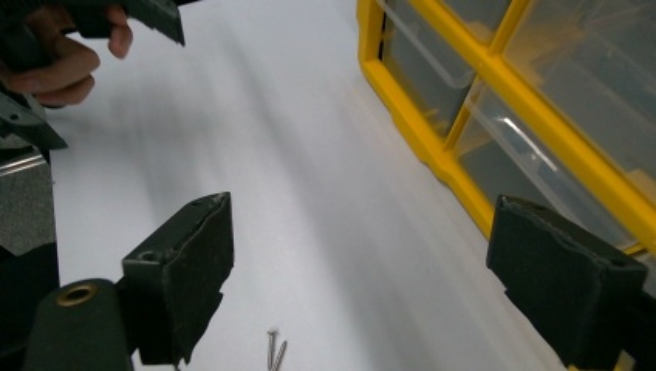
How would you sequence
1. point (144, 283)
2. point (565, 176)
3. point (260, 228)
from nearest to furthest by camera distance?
point (144, 283), point (565, 176), point (260, 228)

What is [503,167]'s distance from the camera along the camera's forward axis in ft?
0.737

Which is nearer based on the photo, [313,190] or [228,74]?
[313,190]

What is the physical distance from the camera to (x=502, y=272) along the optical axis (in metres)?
0.088

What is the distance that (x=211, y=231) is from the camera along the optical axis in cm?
7.6

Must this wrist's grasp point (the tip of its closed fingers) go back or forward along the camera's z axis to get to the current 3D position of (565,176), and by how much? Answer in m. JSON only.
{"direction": "forward", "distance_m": 0.060}

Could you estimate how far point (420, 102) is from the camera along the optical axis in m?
0.289

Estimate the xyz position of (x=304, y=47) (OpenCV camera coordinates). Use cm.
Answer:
(-2.6, -15.5, 37.7)

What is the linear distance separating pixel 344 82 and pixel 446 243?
0.191 m

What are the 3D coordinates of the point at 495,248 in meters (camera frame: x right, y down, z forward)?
(0.045, 0.017, 0.090)

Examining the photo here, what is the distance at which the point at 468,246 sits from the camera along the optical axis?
0.862ft

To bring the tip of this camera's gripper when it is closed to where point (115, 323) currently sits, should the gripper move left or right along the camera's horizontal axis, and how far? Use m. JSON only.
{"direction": "left", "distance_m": 0.042}

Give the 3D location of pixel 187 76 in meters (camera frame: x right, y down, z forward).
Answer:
(-0.149, -0.116, 0.357)

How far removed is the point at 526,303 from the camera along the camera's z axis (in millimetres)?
80

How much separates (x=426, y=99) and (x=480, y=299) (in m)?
0.161

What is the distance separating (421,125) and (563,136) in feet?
0.431

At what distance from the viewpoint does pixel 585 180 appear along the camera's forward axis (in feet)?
0.537

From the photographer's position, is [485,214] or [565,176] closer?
[565,176]

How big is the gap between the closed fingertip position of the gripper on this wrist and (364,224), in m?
0.166

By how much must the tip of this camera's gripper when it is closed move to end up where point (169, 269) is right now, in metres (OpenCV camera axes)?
(-0.037, 0.009, -0.052)

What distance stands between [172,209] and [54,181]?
0.118m

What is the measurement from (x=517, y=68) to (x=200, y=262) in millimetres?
189

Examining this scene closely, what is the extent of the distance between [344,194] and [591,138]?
17.3 cm

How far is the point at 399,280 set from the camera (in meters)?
0.252

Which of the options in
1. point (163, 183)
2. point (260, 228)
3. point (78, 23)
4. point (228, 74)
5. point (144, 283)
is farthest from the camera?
point (228, 74)

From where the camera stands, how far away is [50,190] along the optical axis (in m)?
1.005

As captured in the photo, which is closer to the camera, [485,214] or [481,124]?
[481,124]
